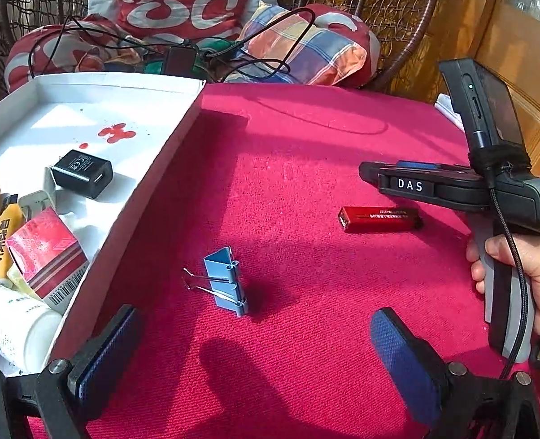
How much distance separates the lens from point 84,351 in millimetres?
67

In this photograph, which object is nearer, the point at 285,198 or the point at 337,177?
the point at 285,198

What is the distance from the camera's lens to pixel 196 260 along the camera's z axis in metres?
0.162

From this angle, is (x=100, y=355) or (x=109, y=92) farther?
(x=109, y=92)

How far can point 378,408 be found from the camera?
4.70 inches

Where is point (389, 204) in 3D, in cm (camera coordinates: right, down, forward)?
(10.9, -1.5, 23.6)

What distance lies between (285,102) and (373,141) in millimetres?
121

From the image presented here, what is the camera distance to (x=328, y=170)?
251 millimetres

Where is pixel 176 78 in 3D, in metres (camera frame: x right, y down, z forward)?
(-0.095, -0.149, 0.251)

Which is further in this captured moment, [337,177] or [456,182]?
[337,177]

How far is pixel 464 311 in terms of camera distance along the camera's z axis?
17.2cm

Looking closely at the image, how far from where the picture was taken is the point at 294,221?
200mm

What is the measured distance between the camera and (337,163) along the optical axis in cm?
26.2

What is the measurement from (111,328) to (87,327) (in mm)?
45

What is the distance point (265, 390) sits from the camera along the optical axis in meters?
0.119

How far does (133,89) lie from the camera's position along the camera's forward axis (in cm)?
25.6

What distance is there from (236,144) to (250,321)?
167 millimetres

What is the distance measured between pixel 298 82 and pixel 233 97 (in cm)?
15.6

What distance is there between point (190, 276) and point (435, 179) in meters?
0.161

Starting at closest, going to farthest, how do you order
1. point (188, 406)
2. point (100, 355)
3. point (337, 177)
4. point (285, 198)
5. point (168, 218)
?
point (100, 355)
point (188, 406)
point (168, 218)
point (285, 198)
point (337, 177)

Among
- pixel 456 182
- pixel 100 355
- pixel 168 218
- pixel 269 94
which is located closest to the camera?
pixel 100 355

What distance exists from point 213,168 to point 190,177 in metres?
0.022

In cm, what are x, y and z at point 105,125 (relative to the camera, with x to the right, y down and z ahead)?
(-16.5, -9.8, 23.4)
